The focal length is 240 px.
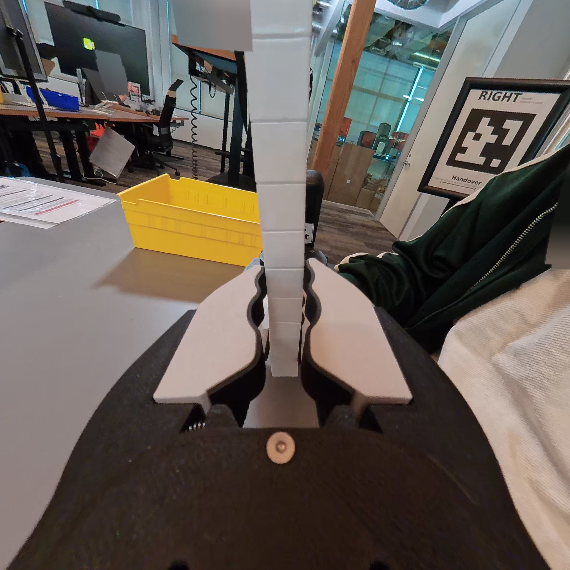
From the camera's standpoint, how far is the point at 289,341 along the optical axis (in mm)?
153

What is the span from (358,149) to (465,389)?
4.48 meters

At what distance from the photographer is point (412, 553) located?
0.123 feet

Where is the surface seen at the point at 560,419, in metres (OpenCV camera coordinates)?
(0.234, 0.115, 0.203)

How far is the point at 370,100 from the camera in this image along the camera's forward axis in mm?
4326

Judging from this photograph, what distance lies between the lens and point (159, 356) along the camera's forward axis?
0.245 feet

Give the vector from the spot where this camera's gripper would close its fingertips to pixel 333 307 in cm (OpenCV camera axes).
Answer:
(2.0, 1.9, -5.0)

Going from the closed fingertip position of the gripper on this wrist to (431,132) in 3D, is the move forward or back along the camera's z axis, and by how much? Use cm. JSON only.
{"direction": "forward", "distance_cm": 286.5}

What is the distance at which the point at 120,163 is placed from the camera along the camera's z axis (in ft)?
8.91

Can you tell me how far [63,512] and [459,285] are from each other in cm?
40.4

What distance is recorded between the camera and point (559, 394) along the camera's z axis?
0.21 metres

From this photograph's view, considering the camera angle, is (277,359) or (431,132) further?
(431,132)

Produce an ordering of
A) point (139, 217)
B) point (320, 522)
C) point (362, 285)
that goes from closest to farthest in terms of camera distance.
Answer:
point (320, 522)
point (362, 285)
point (139, 217)

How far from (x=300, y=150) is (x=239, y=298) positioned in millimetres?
63

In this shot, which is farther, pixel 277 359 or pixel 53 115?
pixel 53 115

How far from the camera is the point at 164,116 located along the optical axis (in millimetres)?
3184

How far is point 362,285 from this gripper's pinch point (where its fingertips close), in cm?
26.4

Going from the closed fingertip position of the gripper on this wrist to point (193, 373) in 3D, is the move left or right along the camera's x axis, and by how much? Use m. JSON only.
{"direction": "left", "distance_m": 0.025}

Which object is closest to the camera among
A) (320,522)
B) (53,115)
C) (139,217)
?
(320,522)

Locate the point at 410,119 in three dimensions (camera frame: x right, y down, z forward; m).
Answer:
(2.035, -2.679, 3.871)

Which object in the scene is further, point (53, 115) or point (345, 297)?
point (53, 115)

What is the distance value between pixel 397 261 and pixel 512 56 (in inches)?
120.87

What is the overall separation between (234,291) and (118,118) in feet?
11.42

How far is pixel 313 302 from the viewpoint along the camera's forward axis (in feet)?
0.32

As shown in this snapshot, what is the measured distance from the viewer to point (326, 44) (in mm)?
4399

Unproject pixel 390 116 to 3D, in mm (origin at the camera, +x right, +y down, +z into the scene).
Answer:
(1913, -3039, 4322)

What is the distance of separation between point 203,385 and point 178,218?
1.382 ft
